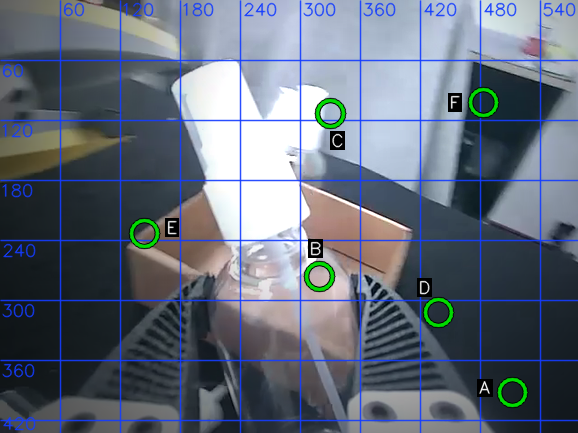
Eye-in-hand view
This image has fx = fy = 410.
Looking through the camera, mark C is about sixty-two centimetres away.
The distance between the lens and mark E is twenty-seven centimetres.
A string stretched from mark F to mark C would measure one hundred twenty-one centimetres.
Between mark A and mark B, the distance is twenty-five centimetres.
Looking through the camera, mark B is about eleven centimetres away.
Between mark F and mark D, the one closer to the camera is mark D.
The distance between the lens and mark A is twenty-eight centimetres.
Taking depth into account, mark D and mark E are twenty-four centimetres apart.
